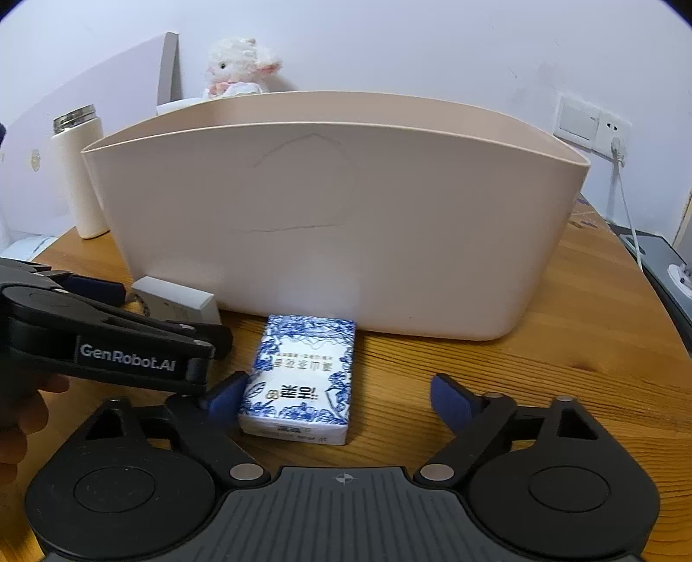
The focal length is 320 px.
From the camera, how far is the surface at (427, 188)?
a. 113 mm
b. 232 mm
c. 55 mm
a. 113 mm
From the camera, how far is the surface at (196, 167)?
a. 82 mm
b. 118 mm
b. 118 mm
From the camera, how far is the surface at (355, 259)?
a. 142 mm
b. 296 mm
a. 142 mm
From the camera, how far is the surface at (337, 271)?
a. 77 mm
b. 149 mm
b. 149 mm
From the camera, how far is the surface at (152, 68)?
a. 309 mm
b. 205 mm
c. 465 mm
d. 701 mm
c. 465 mm
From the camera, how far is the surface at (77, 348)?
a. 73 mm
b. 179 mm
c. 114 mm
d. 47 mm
a. 73 mm
